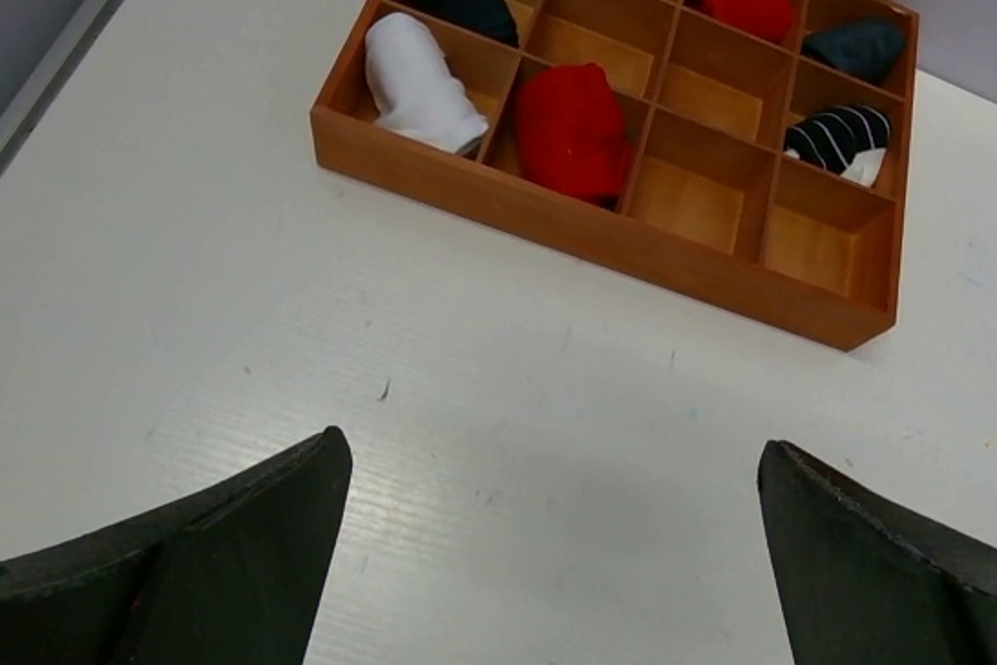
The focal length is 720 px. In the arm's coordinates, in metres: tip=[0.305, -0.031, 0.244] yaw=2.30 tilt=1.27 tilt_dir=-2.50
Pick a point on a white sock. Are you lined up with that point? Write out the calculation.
White sock: at (424, 103)
Spot straight below the gripper: (443, 564)
Error right in the image ≈ -0.036 m
Error up in the image ≈ 0.230 m
Image right, in the arm's axes = (cos(yaw), sin(yaw)) = (cos(2.30), sin(2.30)) = (-0.666, 0.746)
Image up, in the arm's axes = (-sin(yaw), cos(yaw)) = (-0.746, -0.666)
Move = error right · image right + error up · image up = -0.036 · (-0.666, 0.746) + 0.230 · (-0.746, -0.666) = (-0.148, -0.180) m
Goal = tip + move = (0.305, -0.031) + (-0.148, -0.180) = (0.157, -0.211) m
Distance to move = √((-0.148)² + (-0.180)²) = 0.233 m
Lined up (within 0.02 m)? 0.233 ≥ 0.02, so no
